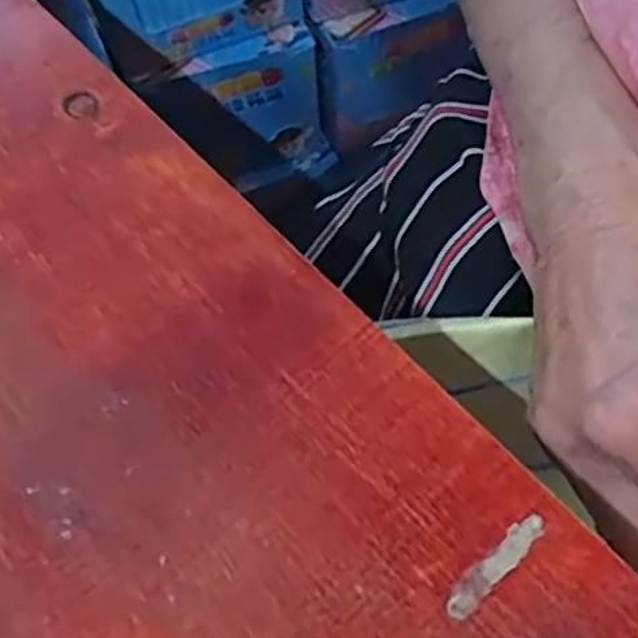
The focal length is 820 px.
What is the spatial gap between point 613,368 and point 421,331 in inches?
4.66

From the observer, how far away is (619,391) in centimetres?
20.8

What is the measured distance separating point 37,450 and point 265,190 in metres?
0.579

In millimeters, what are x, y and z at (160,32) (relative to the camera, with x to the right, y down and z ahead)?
(-111, -204, 585)

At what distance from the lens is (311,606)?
15.5 centimetres

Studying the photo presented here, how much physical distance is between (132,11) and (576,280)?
43.1 cm

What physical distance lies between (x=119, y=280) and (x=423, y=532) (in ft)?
0.287

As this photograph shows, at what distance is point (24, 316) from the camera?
0.187 m

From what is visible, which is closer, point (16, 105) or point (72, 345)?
point (72, 345)

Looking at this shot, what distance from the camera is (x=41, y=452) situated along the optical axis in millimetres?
172

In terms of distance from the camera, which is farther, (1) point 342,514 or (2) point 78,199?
(2) point 78,199

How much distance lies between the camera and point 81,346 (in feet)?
0.602

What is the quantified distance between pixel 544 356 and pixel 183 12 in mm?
441

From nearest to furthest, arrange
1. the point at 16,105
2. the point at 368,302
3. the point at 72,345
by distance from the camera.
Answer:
the point at 72,345
the point at 16,105
the point at 368,302

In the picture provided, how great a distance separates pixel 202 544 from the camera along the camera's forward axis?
16.2cm

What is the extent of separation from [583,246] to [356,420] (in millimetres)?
105

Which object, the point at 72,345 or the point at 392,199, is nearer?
the point at 72,345

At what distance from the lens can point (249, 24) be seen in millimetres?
612

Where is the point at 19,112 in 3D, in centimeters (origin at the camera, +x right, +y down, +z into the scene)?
(-7.5, -5.3, 21.3)

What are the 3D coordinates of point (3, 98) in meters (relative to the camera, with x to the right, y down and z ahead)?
(-0.080, -0.057, 0.216)

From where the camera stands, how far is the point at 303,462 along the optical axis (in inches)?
6.62

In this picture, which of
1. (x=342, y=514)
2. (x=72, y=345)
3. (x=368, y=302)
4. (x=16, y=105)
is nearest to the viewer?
(x=342, y=514)

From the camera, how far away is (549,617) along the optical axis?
0.151m
